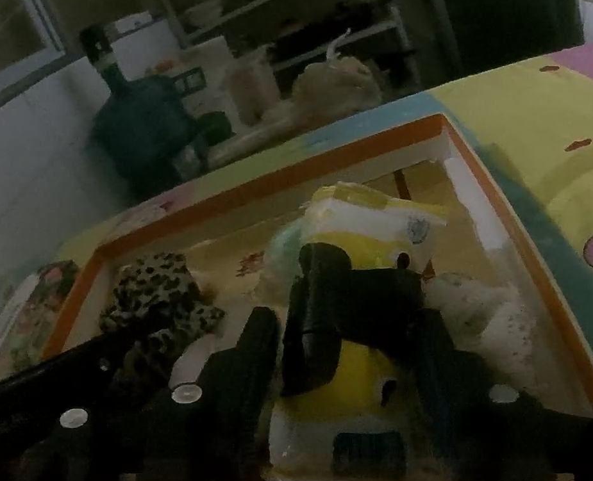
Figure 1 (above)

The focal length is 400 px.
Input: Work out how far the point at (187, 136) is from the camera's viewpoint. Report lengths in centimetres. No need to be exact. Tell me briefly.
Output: 100 centimeters, roughly.
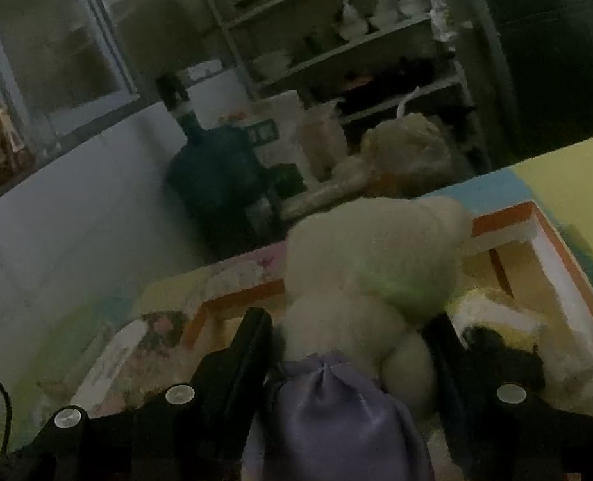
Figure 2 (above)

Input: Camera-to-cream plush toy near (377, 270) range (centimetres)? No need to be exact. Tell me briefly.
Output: Around 10 centimeters.
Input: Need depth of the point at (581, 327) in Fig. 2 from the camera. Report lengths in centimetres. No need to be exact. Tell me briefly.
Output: 17 centimeters from the camera.
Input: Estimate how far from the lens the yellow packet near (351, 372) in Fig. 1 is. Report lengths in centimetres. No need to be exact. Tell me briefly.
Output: 10 centimeters, roughly.
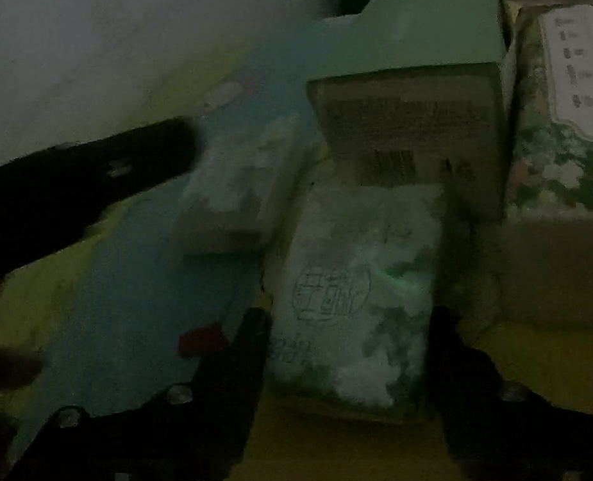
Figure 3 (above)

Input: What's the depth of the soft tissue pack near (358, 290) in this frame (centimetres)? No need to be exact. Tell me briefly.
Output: Close to 11 centimeters.
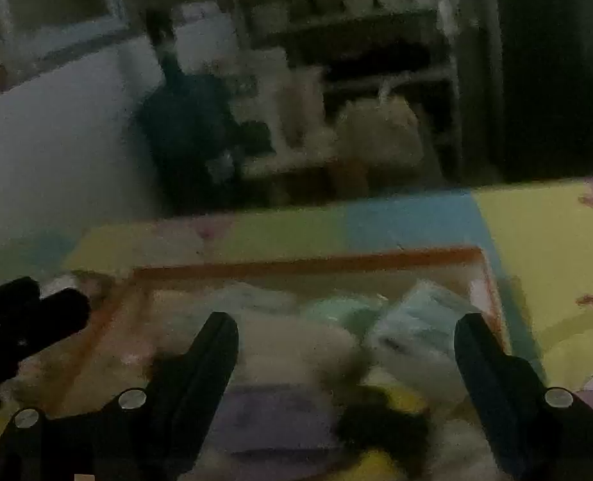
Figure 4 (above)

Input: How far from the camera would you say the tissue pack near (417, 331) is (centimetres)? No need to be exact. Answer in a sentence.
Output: Its depth is about 17 centimeters.
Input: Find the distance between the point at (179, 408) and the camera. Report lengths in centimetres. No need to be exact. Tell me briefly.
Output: Estimated at 8 centimeters.
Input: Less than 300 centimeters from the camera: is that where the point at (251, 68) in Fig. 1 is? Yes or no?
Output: yes
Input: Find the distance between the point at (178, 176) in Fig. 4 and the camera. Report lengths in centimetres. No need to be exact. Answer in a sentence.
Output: It's about 108 centimeters away.
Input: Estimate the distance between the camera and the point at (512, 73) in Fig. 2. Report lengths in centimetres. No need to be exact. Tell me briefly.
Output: 143 centimeters.
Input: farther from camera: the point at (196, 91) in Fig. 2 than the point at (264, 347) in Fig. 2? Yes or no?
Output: yes
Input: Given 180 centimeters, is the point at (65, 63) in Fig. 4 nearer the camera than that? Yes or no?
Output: yes
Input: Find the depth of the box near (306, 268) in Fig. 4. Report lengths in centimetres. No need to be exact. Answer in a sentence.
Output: I'd estimate 29 centimeters.
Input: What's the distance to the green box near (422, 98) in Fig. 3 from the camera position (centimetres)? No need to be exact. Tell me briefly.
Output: About 11 centimeters.
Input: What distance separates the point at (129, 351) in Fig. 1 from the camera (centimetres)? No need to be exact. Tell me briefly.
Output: Roughly 15 centimeters.
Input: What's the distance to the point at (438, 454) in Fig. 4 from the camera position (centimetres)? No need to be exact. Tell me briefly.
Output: Approximately 15 centimeters.
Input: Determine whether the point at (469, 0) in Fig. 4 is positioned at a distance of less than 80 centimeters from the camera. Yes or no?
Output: no
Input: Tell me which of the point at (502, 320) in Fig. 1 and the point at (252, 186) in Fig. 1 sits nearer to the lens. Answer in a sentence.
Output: It looks like the point at (502, 320) in Fig. 1 is nearer.
